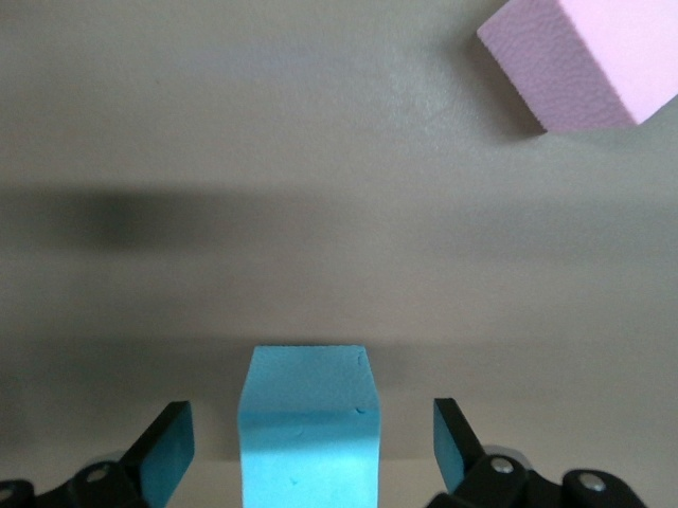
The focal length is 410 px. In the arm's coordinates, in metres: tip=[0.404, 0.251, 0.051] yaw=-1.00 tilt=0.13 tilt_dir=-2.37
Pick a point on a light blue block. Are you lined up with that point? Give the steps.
Light blue block: at (309, 417)
Where the gripper would land: (314, 404)
Gap right in the image: about -0.002 m
Gap up in the image: about -0.001 m
Image right, in the arm's axes = (cos(yaw), sin(yaw)) = (cos(-1.00), sin(-1.00)) = (0.540, -0.841)
Image up, in the arm's axes = (-sin(yaw), cos(yaw)) = (0.841, 0.540)
Move = gap right * image right + gap up * image up = -0.002 * (0.540, -0.841) + (-0.001) * (0.841, 0.540) = (-0.002, 0.001) m
Goal = tip + move = (0.404, 0.251) + (-0.002, 0.001) = (0.402, 0.252) m
Length of the move = sqrt((-0.002)^2 + 0.001^2) = 0.002 m
Lined up (within 0.02 m)? 0.002 < 0.02, so yes
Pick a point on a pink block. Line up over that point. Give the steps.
Pink block: at (591, 64)
Where the gripper would land: (314, 404)
Gap right in the image: about 0.093 m
Gap up in the image: about 0.124 m
Image right, in the arm's axes = (cos(yaw), sin(yaw)) = (cos(-1.00), sin(-1.00)) = (0.540, -0.841)
Image up, in the arm's axes = (-sin(yaw), cos(yaw)) = (0.841, 0.540)
Move = gap right * image right + gap up * image up = 0.093 * (0.540, -0.841) + 0.124 * (0.841, 0.540) = (0.155, -0.011) m
Goal = tip + move = (0.404, 0.251) + (0.155, -0.011) = (0.559, 0.240) m
Length of the move = sqrt(0.155^2 + (-0.011)^2) = 0.155 m
Lined up before moving (within 0.02 m)? 0.155 >= 0.02, so no
